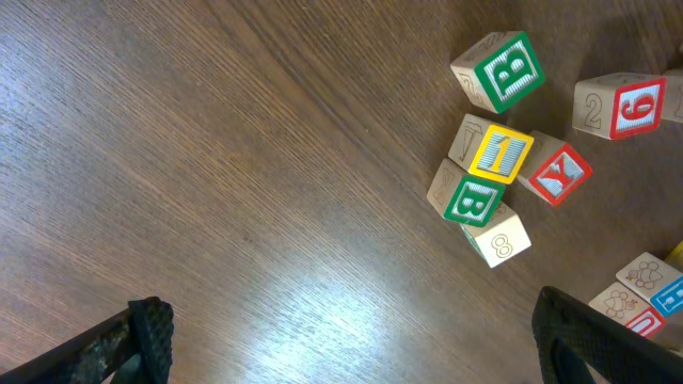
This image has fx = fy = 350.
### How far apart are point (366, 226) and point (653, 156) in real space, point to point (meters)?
approximately 0.208 meters

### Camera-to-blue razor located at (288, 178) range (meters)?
blue razor not found

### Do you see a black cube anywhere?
nope

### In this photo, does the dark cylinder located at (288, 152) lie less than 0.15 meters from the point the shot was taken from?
not in frame

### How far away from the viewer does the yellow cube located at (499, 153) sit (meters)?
approximately 0.194 meters

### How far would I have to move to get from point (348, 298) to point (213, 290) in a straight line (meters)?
approximately 0.099 meters

